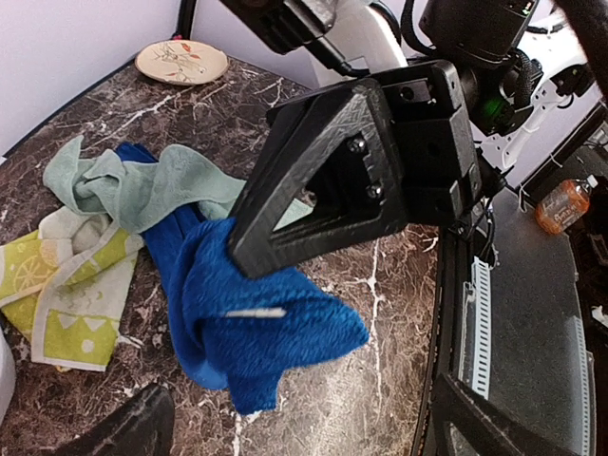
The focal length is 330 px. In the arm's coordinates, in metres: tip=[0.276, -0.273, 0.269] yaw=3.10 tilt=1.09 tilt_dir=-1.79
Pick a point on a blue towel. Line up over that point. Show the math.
Blue towel: at (256, 323)
Where the gripper would land: (224, 425)
Offset right in the picture ≈ -0.015 m (measured in the arm's xy plane; from this camera angle, the point appears right of the landing spot)
Offset up in the picture ≈ 0.026 m
Picture right, in the arm's axes = (cos(yaw), sin(yaw)) = (cos(3.10), sin(3.10)) = (-0.999, 0.042)
Picture up, in the arm's axes = (-sin(yaw), cos(yaw)) = (-0.042, -0.999)
Move = offset right × picture right + offset up × picture up = -0.015 × (-0.999, 0.042) + 0.026 × (-0.042, -0.999) = (0.014, -0.027) m
Goal = tip + move = (0.276, -0.273) + (0.014, -0.027) = (0.290, -0.300) m
Length of the move = √(0.014² + (-0.027)²) = 0.030 m
Lined up before moving (within 0.02 m)? 0.030 ≥ 0.02, so no
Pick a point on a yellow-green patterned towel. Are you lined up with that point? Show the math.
Yellow-green patterned towel: at (66, 294)
Where the gripper would land: (224, 425)
Offset right in the picture ≈ -0.187 m
Offset up in the picture ≈ 0.104 m
Picture right, in the arm's axes = (cos(yaw), sin(yaw)) = (cos(3.10), sin(3.10)) = (-0.999, 0.042)
Picture up, in the arm's axes = (-sin(yaw), cos(yaw)) = (-0.042, -0.999)
Move = offset right × picture right + offset up × picture up = -0.187 × (-0.999, 0.042) + 0.104 × (-0.042, -0.999) = (0.182, -0.112) m
Goal = tip + move = (0.276, -0.273) + (0.182, -0.112) = (0.458, -0.385) m
Length of the move = √(0.182² + (-0.112)²) = 0.214 m
Lined up (within 0.02 m)? 0.214 ≥ 0.02, so no
